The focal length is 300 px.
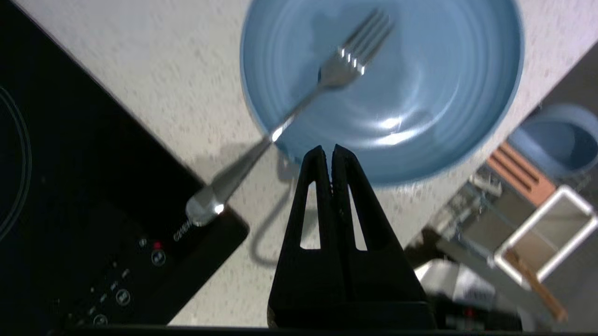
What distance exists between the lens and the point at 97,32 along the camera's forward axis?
0.262 metres

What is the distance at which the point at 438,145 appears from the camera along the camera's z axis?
22.2 cm

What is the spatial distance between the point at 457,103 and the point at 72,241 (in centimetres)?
32.7

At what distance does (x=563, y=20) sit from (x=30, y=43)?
0.425 meters

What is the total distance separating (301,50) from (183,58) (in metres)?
0.101

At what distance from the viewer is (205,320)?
269 millimetres

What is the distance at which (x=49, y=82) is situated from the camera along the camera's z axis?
0.258m

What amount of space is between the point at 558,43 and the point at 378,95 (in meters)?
0.135

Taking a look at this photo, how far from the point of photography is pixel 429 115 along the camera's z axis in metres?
0.228

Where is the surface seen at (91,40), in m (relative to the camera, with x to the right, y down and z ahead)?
(-0.182, -0.115, 0.263)

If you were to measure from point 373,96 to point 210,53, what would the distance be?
139 millimetres

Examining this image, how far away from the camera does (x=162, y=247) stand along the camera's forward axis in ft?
0.799

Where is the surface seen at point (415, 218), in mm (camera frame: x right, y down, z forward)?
(91, 36, 235)

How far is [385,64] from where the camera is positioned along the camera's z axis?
9.15 inches

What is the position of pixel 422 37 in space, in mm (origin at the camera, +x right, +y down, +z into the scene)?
(93, -101, 227)

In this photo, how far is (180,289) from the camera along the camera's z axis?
0.242 meters

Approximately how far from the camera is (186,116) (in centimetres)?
25.4

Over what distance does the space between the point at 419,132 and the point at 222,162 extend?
15.8 cm
